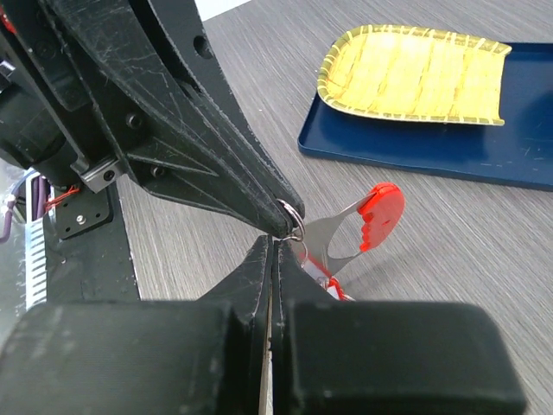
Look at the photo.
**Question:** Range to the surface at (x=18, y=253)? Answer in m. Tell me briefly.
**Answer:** The estimated depth of the surface at (x=18, y=253) from the camera is 0.413 metres.

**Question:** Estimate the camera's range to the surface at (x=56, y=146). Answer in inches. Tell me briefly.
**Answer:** The surface at (x=56, y=146) has a depth from the camera of 15.2 inches.

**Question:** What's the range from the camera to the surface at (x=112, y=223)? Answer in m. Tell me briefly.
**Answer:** The distance between the lens and the surface at (x=112, y=223) is 0.411 metres.

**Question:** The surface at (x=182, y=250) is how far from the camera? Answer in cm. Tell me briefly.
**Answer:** Looking through the camera, the surface at (x=182, y=250) is about 37.4 centimetres away.

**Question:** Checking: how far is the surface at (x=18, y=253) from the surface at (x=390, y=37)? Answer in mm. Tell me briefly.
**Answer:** The estimated distance from the surface at (x=390, y=37) to the surface at (x=18, y=253) is 549 millimetres.

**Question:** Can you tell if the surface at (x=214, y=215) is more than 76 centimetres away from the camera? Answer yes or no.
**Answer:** no

